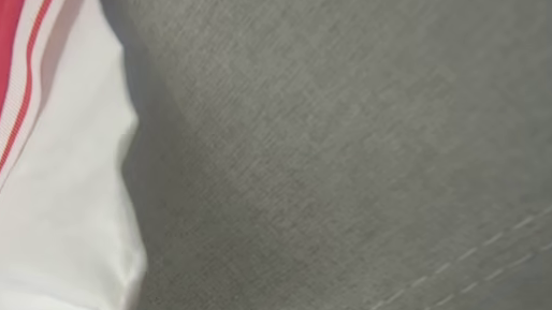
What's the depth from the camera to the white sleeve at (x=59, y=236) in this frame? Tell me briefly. 0.141 metres, roughly.
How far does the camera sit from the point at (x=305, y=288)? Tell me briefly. Around 0.156 metres.
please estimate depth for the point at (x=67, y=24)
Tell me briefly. Estimated at 0.152 metres.
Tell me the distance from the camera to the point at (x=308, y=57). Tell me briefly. Around 0.134 metres.
